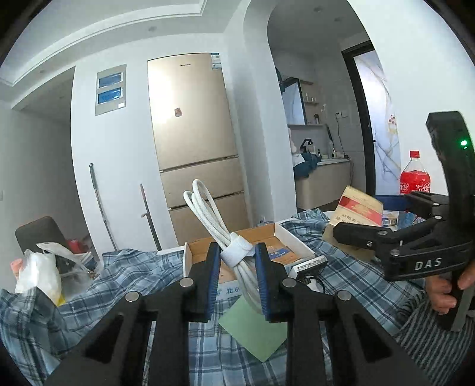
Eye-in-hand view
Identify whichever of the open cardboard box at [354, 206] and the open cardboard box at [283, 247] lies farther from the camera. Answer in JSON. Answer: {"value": "open cardboard box at [283, 247]"}
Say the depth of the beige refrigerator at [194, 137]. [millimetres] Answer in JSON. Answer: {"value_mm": 1096}
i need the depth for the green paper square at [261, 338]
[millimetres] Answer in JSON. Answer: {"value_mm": 180}
